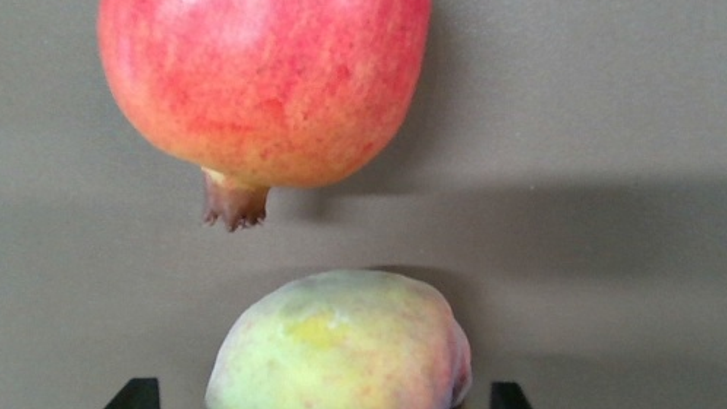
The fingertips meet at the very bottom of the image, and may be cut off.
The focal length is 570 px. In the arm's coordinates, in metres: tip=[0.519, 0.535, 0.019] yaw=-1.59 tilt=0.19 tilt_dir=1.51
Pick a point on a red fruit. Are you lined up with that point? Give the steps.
Red fruit: pixel (264, 18)
Spot straight below the gripper: (329, 395)
Error right in the image ≈ 0.002 m
Error up in the image ≈ 0.097 m
Image right, in the arm's axes = (cos(yaw), sin(yaw)) = (cos(-1.59), sin(-1.59)) = (-0.019, -1.000)
Image up, in the arm's axes = (-sin(yaw), cos(yaw)) = (1.000, -0.019)
Move = error right × image right + error up × image up = 0.002 × (-0.019, -1.000) + 0.097 × (1.000, -0.019) = (0.097, -0.004) m
Goal = tip + move = (0.519, 0.535) + (0.097, -0.004) = (0.616, 0.531) m
Distance to move = √(0.097² + (-0.004)²) = 0.097 m
Lined up (within 0.02 m)? 0.097 ≥ 0.02, so no
